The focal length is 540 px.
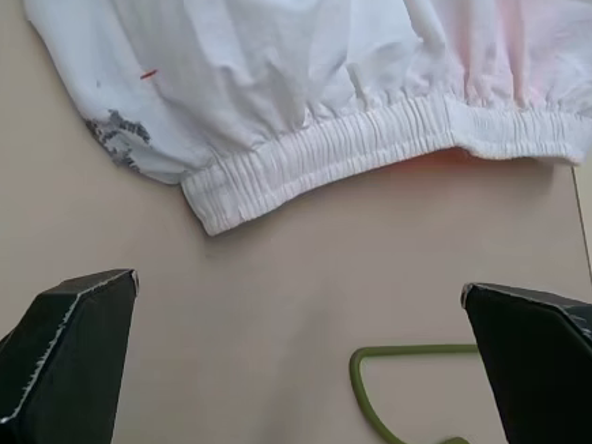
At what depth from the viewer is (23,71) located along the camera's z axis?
0.184 metres

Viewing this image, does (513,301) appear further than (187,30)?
No

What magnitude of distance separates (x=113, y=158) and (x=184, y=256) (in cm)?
4.3

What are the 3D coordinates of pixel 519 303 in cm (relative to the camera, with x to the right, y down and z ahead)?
(3.4, 1.2, 8.3)

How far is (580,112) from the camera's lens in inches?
11.67

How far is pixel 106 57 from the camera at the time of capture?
0.607 feet

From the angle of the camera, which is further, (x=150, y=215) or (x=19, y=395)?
(x=150, y=215)

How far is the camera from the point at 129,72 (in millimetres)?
187

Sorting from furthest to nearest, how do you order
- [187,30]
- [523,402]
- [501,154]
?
[501,154] > [187,30] > [523,402]

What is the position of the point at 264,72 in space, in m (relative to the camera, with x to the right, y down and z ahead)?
(-0.011, -0.054, 0.197)

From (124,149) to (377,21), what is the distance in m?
0.125

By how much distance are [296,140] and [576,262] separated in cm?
19.6

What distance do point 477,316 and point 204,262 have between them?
0.122 m

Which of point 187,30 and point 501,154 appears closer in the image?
point 187,30

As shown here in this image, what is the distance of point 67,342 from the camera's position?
64 millimetres

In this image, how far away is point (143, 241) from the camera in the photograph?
7.49 inches

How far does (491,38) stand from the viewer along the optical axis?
287 millimetres

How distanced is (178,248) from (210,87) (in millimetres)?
59

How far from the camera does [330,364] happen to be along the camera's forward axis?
0.703ft

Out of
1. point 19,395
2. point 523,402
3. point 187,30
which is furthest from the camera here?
point 187,30

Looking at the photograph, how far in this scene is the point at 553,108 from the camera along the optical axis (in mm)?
296

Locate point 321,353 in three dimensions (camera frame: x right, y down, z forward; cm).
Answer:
(1.0, 5.2, 21.4)

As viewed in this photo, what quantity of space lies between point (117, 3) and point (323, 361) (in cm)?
15.4
